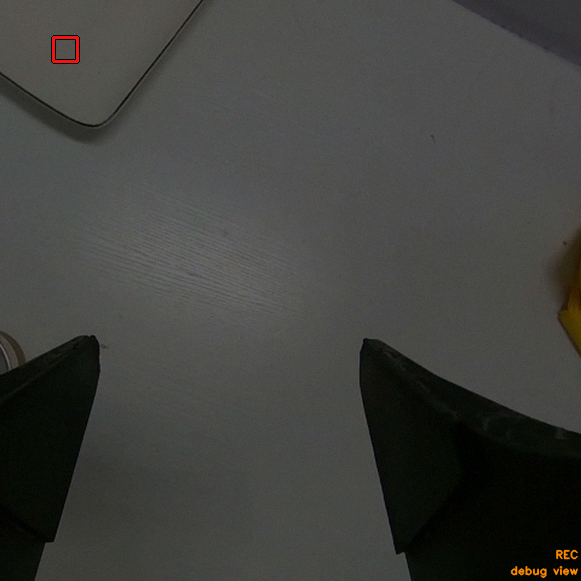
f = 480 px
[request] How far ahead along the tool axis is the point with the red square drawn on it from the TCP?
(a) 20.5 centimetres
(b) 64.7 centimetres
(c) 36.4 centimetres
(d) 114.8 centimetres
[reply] (c) 36.4 centimetres
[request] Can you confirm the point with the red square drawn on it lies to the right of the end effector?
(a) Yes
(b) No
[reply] (b) No
